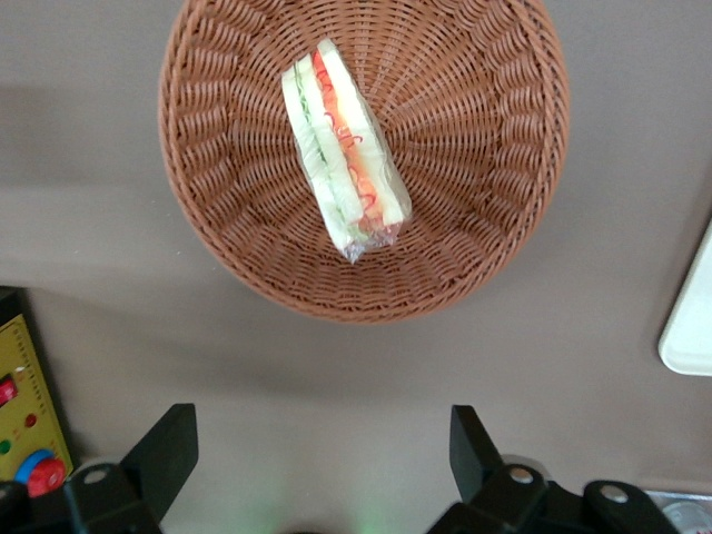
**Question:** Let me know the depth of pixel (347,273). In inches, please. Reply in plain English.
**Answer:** In this image, the depth of pixel (347,273) is roughly 15.5in.

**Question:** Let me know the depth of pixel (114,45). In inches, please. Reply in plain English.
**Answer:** In this image, the depth of pixel (114,45) is roughly 13.3in.

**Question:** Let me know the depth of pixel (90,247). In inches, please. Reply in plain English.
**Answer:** In this image, the depth of pixel (90,247) is roughly 16.5in.

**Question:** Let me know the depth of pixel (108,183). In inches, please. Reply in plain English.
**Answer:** In this image, the depth of pixel (108,183) is roughly 15.3in.

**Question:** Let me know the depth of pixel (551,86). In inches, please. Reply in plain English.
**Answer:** In this image, the depth of pixel (551,86) is roughly 11.1in.

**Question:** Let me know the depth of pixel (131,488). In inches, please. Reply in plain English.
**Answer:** In this image, the depth of pixel (131,488) is roughly 4.1in.

